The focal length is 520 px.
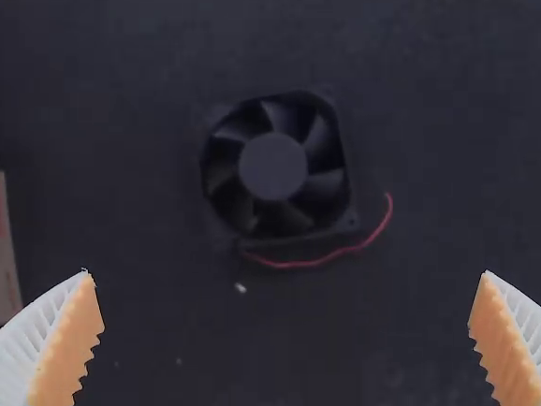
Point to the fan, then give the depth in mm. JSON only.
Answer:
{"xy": [278, 174], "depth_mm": 315}

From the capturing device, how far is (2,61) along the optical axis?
401 mm

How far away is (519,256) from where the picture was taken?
0.312m

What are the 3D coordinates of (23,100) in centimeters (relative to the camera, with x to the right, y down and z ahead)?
(-21.4, -8.9, 38.9)

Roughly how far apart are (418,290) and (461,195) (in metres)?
0.070

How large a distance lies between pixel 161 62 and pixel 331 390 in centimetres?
26.7

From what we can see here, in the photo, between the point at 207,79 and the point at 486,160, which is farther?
the point at 207,79

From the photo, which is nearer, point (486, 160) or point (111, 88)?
point (486, 160)

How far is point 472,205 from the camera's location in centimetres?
32.2

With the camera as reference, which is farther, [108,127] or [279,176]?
[108,127]

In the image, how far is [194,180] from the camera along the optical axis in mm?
354

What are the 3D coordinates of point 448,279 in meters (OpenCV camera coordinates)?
(0.117, 0.050, 0.318)

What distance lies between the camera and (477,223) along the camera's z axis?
0.319 m

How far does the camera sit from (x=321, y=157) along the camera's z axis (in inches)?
12.43

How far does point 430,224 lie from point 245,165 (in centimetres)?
12.5

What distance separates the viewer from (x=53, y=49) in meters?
0.391

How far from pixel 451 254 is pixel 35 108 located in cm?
34.4

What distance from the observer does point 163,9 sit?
1.240ft
